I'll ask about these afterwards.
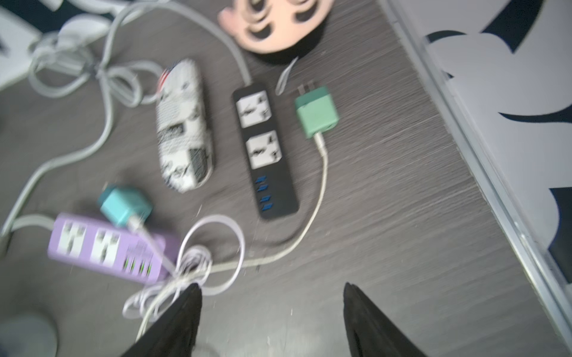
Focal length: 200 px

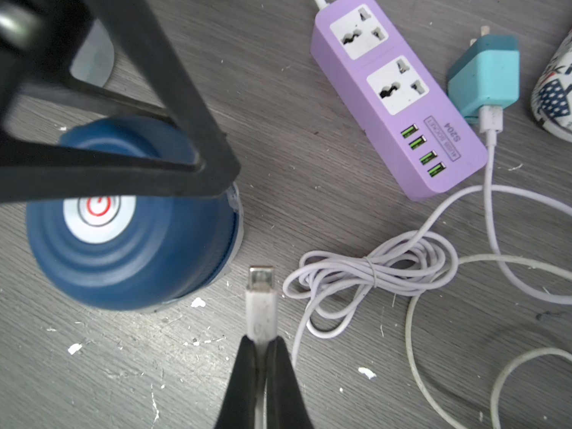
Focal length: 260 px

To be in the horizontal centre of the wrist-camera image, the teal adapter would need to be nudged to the left.
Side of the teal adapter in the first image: left.
